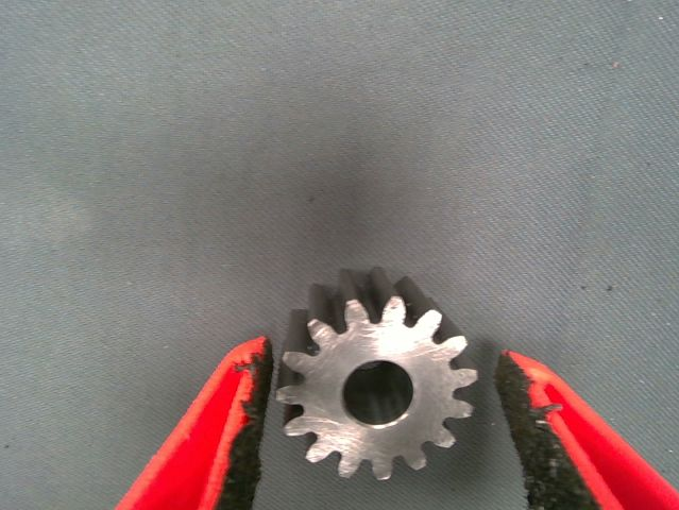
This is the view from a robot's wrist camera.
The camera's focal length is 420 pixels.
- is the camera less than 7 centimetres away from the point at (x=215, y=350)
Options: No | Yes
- No
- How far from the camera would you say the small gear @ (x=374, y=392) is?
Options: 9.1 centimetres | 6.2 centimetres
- 9.1 centimetres
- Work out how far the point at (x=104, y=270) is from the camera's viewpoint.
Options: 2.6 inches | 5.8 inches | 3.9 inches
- 3.9 inches
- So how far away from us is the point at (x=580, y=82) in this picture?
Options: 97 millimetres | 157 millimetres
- 97 millimetres
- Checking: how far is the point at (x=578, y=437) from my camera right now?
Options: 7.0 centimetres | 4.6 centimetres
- 7.0 centimetres
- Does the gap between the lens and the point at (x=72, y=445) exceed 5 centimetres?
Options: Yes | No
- Yes
